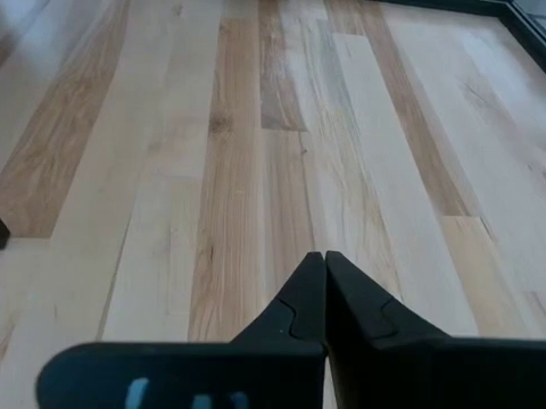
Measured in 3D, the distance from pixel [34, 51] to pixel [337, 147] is 29.5 centimetres.
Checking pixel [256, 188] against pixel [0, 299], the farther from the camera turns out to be pixel [256, 188].
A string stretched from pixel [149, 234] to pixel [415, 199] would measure 20.2 centimetres.
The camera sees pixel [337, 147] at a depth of 31.7 centimetres.
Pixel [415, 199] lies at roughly 28.9 centimetres from the camera.
